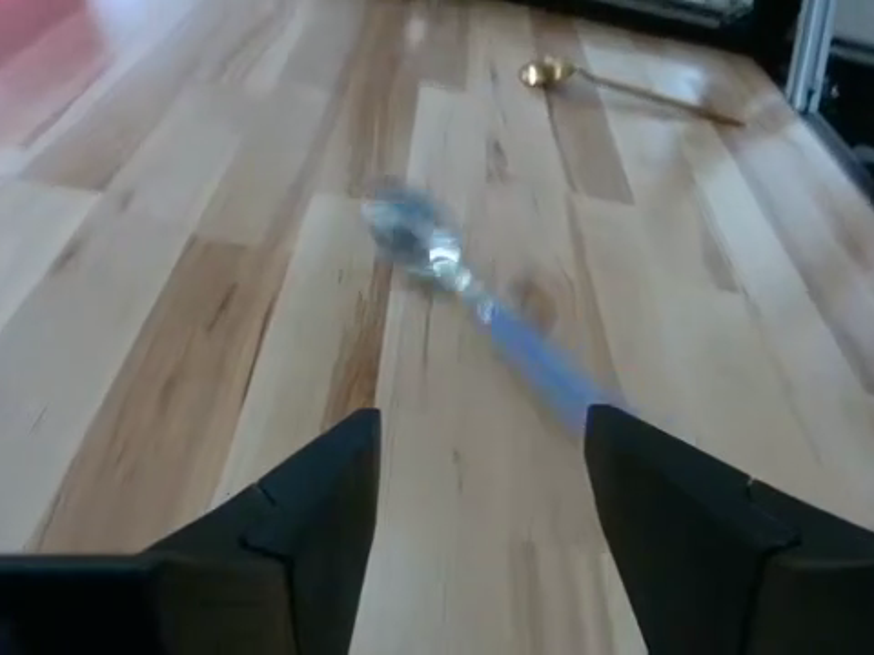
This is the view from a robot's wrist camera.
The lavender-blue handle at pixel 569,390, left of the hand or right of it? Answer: right
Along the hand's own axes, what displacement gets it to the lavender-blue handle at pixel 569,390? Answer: 4.2 cm right, 4.6 cm down, 11.6 cm forward
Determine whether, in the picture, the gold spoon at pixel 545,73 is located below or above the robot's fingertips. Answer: above
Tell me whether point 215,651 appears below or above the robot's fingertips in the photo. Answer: below
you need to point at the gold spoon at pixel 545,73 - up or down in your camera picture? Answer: up
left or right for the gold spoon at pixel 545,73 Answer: right
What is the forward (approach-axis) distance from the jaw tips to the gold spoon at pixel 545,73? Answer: 37.9 cm
